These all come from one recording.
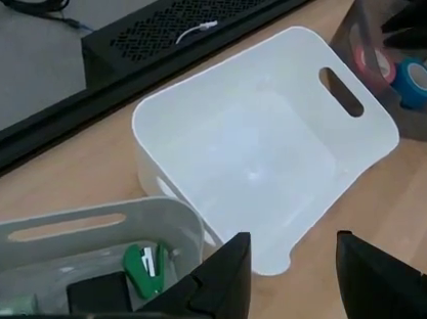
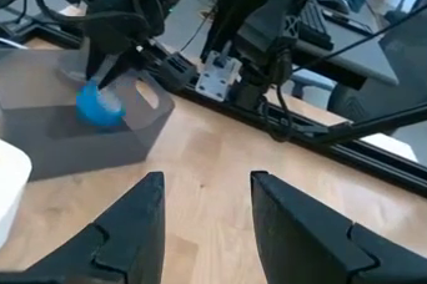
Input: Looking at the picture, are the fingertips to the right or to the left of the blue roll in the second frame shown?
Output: Right.
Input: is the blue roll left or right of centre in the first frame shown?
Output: Right.
